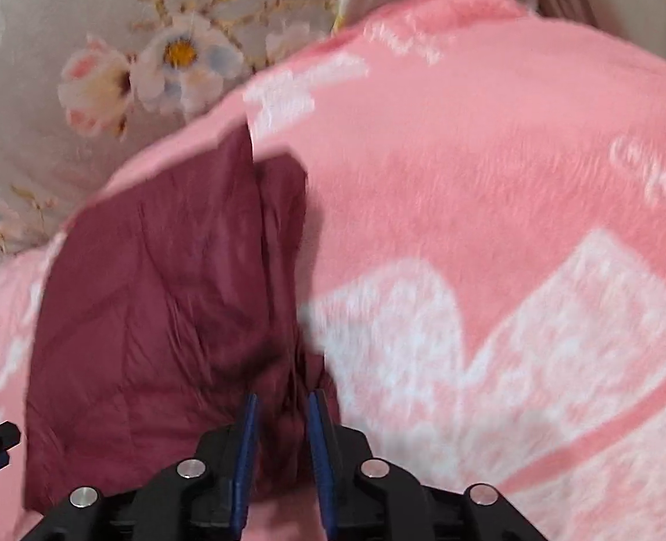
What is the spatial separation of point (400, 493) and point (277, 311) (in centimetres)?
12.1

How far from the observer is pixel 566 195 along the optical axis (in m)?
0.189

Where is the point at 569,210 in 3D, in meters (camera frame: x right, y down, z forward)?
(0.145, -0.040, 0.181)

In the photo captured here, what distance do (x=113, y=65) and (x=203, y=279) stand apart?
600 mm

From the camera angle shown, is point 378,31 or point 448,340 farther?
point 378,31

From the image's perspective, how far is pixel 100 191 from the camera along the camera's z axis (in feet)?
2.190

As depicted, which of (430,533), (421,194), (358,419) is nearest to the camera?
(430,533)

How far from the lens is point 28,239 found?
0.661 m

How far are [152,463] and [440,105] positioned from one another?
382mm

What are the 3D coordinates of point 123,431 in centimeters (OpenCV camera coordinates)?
(-11.1, 8.6, 15.4)

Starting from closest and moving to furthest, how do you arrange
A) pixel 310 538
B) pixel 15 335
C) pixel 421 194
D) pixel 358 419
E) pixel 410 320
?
pixel 310 538, pixel 358 419, pixel 410 320, pixel 421 194, pixel 15 335

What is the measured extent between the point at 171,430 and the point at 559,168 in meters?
0.288

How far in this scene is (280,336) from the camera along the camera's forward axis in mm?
168

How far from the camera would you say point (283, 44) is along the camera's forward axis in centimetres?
61.1

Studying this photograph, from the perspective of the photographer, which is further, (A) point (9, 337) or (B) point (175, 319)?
(A) point (9, 337)

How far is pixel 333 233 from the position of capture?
0.256m

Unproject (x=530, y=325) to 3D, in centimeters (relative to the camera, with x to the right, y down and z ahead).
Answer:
(9.5, 2.3, 15.1)

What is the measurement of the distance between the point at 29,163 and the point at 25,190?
0.078 metres

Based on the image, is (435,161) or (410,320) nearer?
(410,320)

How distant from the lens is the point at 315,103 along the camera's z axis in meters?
0.456

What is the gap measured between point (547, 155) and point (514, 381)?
174 mm

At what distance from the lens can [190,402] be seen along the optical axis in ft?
0.519

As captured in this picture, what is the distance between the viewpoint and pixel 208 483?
65 mm
